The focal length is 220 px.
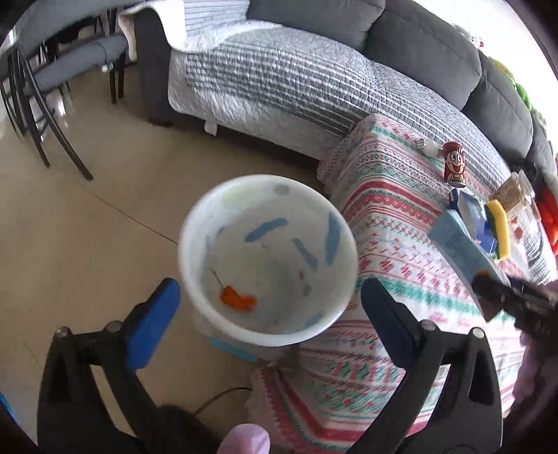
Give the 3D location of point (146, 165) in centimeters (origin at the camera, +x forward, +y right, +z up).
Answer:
(62.6, -42.1, 18.6)

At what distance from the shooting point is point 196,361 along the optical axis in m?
0.38

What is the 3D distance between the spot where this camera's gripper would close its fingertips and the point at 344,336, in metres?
0.12

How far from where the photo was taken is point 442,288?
198 mm

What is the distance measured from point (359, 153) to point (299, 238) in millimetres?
195

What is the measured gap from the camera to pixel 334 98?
0.43 m

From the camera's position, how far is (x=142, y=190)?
0.57 m

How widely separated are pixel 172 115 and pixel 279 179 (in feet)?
2.05

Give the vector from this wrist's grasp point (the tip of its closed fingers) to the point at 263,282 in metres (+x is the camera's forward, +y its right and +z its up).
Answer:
(0.224, -0.011, -0.072)

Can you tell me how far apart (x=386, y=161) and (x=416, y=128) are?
0.752ft

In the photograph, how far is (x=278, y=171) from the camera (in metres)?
0.69

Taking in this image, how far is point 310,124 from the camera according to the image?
0.51 metres

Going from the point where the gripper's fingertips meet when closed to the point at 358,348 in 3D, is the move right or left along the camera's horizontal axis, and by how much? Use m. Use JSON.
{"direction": "right", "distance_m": 0.082}

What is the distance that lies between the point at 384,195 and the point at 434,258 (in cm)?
11.2

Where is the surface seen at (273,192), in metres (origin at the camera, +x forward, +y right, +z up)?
(0.267, 0.004, 0.034)

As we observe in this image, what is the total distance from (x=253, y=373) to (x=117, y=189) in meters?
0.65

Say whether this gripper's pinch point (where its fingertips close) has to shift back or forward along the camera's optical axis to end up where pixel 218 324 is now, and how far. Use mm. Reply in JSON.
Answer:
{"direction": "forward", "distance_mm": 33}

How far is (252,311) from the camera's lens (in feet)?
1.08

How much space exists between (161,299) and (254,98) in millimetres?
550

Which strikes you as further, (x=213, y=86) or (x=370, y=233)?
(x=213, y=86)

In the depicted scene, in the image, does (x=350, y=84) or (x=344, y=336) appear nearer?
(x=344, y=336)

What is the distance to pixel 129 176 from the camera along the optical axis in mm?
593

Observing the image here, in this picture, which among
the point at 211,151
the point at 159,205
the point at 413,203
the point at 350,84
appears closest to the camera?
the point at 413,203

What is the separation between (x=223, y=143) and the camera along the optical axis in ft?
2.38

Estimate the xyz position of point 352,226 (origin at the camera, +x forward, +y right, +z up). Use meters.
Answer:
(0.275, 0.111, -0.009)

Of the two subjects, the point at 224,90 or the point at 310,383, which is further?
the point at 224,90

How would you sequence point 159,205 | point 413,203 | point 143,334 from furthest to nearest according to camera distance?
point 159,205 → point 413,203 → point 143,334
